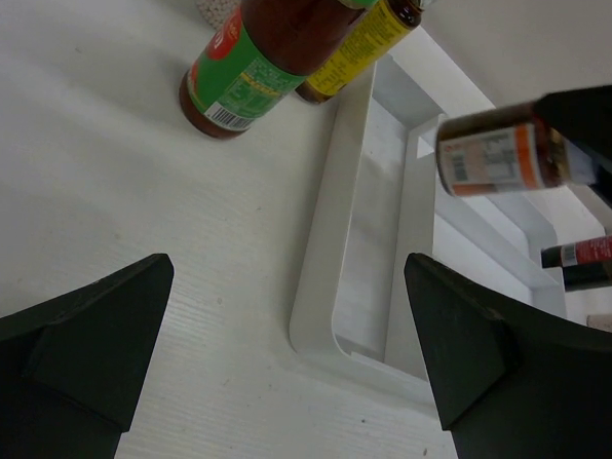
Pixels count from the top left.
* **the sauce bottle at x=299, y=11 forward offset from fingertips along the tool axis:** 10.5cm
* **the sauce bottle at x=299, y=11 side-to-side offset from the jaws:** right: 0.5cm
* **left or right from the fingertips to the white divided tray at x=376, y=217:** right
